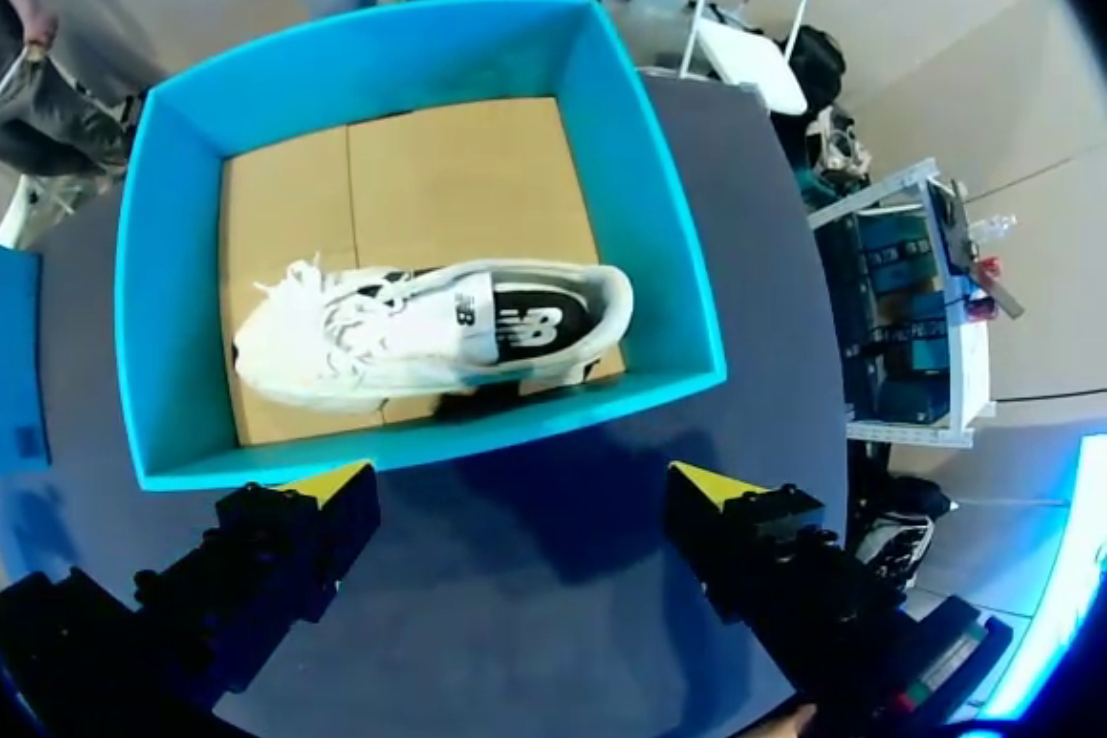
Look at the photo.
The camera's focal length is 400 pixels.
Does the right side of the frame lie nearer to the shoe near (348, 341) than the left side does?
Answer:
no
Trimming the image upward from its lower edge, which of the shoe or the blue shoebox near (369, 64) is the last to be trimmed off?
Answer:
the blue shoebox
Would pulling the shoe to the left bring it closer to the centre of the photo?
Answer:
no
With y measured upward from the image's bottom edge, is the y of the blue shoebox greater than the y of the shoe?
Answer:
yes
